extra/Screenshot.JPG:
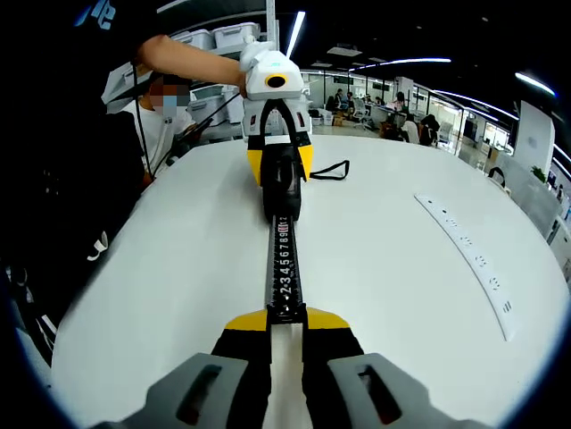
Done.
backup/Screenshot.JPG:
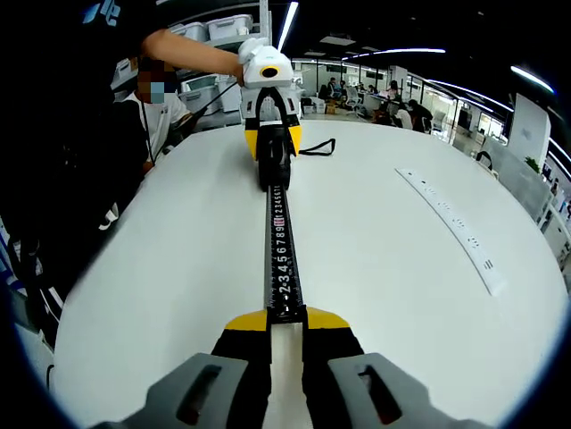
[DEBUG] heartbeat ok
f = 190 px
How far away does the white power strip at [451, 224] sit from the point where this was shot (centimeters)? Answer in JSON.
{"answer_cm": 20.2}

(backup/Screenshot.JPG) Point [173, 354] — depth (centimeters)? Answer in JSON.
{"answer_cm": 10.0}

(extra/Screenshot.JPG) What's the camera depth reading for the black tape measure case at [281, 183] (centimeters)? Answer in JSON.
{"answer_cm": 20.0}

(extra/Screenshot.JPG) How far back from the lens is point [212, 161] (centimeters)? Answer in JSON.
{"answer_cm": 44.5}

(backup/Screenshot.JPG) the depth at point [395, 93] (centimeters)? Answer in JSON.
{"answer_cm": 351.0}

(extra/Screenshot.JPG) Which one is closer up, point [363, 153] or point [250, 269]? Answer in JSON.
{"answer": "point [250, 269]"}

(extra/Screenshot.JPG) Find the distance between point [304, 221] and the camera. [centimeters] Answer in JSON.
{"answer_cm": 23.6}

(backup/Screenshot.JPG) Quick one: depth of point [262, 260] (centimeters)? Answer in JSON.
{"answer_cm": 17.5}

